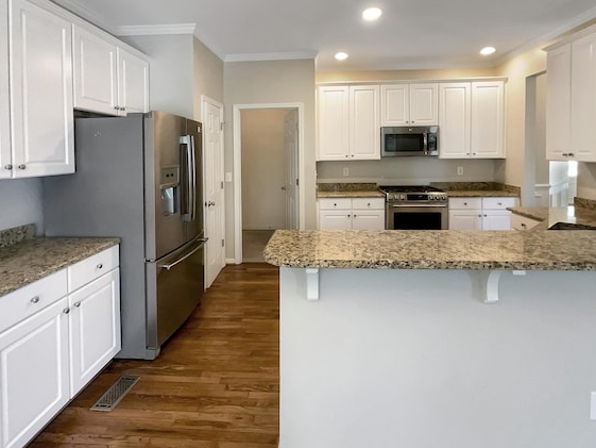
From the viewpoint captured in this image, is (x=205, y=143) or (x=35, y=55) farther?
(x=205, y=143)

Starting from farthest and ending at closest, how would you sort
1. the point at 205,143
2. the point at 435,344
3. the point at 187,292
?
the point at 205,143
the point at 187,292
the point at 435,344

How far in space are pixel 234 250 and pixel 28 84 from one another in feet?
12.5

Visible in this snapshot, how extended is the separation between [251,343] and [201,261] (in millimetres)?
994

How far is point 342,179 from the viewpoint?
6.65 m

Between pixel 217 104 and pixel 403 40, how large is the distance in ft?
7.06

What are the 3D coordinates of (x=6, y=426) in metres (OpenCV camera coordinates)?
(-1.21, 0.84, 1.97)

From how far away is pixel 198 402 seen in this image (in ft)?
8.81

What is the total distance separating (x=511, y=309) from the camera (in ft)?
6.26

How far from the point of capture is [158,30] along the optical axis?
446cm

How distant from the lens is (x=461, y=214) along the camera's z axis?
591 cm

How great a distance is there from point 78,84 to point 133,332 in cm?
166

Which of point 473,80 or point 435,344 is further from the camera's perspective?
point 473,80

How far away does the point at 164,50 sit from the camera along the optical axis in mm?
4500

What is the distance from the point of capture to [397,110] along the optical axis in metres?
6.19

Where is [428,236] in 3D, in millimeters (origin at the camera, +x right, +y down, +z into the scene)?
(584, 57, 2123)

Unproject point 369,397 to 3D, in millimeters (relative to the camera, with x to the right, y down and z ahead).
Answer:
(299, 726, 1984)

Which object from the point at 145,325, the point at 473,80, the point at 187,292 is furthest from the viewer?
the point at 473,80

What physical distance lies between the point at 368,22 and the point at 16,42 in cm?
300

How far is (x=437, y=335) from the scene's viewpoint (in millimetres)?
1942

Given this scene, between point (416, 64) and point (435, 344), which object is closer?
point (435, 344)

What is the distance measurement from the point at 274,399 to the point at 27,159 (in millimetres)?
1877

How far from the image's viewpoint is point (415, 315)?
1.94m
